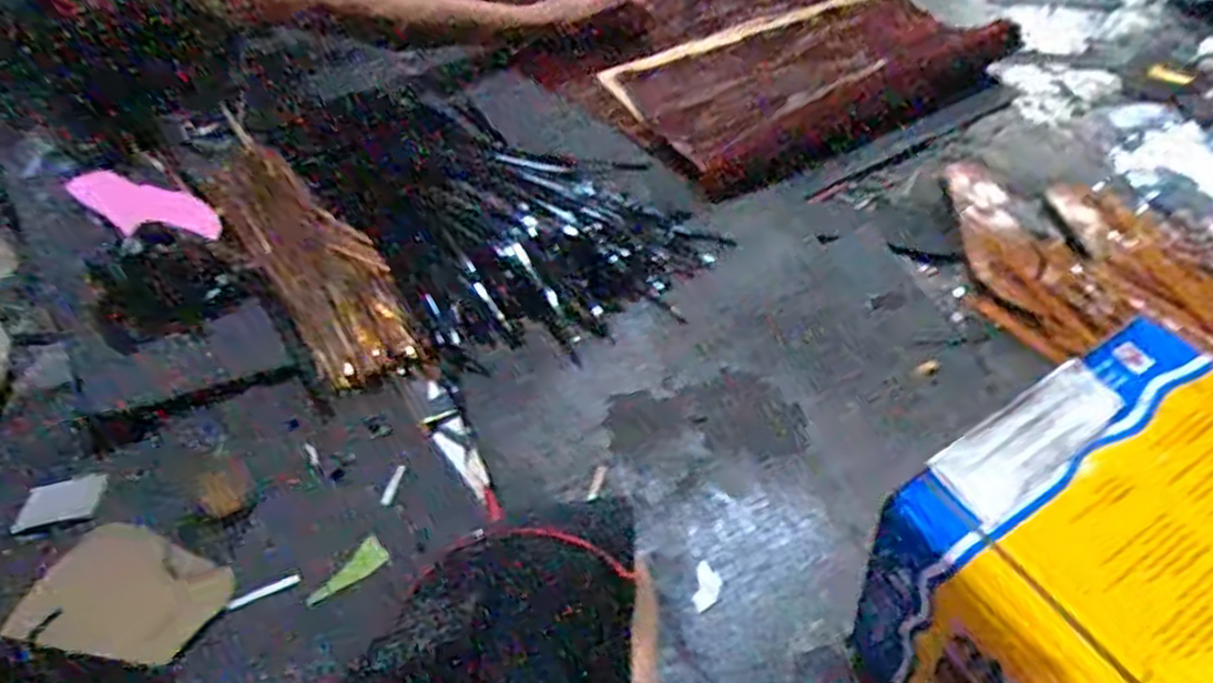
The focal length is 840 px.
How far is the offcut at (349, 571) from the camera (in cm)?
75.4
